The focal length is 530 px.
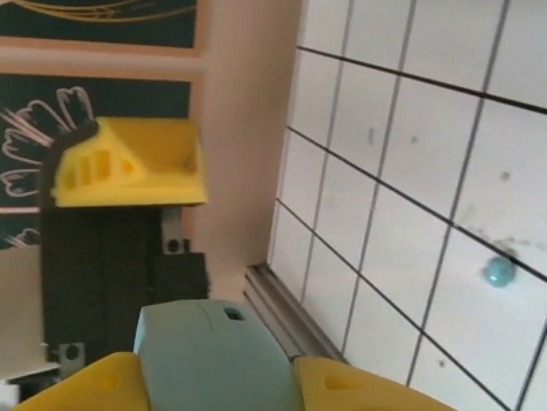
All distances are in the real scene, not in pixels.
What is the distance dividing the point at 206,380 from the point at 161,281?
139 mm

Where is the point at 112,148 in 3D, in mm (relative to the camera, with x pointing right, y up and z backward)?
(-50, 18, -161)

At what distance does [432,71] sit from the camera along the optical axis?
0.44m

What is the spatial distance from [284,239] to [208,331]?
62.2 centimetres

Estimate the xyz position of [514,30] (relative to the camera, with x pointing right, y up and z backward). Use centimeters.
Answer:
(16.0, 11.8, -37.0)

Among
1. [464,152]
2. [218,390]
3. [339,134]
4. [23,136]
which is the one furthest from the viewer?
[23,136]

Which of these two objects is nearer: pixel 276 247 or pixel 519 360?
pixel 519 360

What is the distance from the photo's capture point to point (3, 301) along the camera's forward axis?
199 mm

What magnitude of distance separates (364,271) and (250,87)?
0.32m

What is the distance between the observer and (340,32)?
1.855 feet

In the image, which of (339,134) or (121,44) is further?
(121,44)

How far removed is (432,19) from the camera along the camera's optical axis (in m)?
0.44

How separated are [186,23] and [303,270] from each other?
0.35 metres

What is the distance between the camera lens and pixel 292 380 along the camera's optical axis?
8.5 centimetres

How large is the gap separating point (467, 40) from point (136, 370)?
1.292 feet

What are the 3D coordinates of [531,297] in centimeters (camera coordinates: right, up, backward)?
(16.7, -6.0, -36.6)

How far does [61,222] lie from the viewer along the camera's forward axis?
20.1 cm

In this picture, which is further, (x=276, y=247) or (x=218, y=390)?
(x=276, y=247)

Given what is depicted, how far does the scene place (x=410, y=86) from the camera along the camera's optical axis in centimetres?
46.8

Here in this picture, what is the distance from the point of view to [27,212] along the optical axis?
0.67 m

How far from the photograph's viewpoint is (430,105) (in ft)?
1.47

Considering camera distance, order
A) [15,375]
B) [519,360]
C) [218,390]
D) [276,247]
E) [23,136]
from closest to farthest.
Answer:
[218,390], [15,375], [519,360], [23,136], [276,247]
